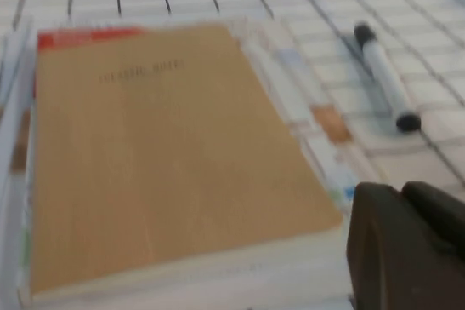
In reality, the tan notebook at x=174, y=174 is 134mm wide.
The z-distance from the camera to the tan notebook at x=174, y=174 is 256mm.
